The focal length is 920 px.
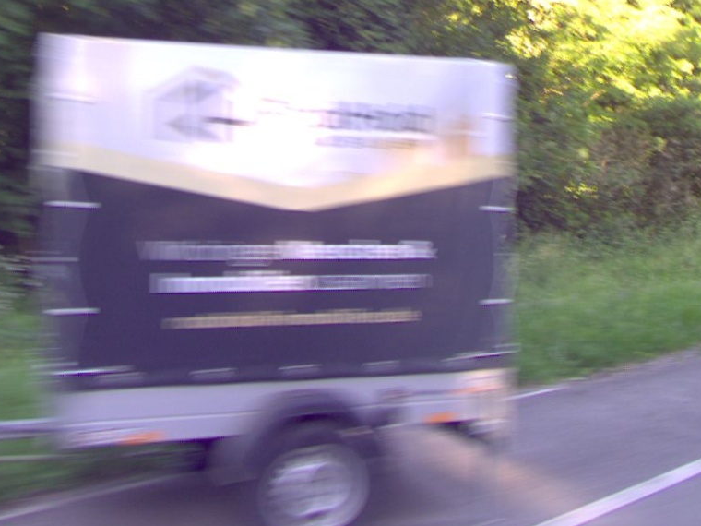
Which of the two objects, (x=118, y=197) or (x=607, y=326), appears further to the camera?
(x=607, y=326)

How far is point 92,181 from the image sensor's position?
375cm

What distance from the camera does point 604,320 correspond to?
10183mm

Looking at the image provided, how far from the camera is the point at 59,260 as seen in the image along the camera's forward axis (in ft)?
12.2

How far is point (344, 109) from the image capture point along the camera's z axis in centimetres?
415

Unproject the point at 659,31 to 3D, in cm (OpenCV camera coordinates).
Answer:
(658, -480, 1998)

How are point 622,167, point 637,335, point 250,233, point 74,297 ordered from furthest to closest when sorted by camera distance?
point 622,167, point 637,335, point 250,233, point 74,297

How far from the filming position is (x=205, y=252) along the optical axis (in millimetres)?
3940

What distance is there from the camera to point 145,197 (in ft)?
12.5

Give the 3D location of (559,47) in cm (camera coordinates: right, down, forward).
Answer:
(485, -487, 2161)

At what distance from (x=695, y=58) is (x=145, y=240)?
2037 cm

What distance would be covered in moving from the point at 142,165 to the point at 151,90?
31 cm

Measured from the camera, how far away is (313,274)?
13.5 ft

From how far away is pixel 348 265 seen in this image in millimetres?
4184

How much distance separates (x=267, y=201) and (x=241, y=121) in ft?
1.20

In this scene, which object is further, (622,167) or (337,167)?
(622,167)

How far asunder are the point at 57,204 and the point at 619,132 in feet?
64.6

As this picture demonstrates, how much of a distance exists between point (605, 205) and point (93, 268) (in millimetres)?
19764

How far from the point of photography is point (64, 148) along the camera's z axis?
3.72 m

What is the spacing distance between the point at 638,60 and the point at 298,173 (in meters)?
18.8

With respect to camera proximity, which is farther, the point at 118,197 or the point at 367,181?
the point at 367,181

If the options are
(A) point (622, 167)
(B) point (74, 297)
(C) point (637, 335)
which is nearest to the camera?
(B) point (74, 297)

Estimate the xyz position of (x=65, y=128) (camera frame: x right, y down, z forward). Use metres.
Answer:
(-1.20, -0.54, 3.72)
